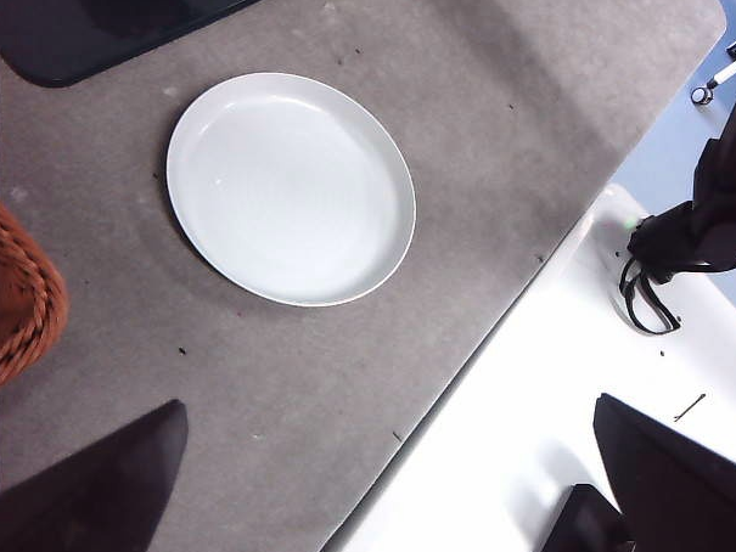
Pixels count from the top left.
| the wicker basket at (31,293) lateral side vs the fingertips | left |
| the plate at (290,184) distance (gripper tips) | 32cm |
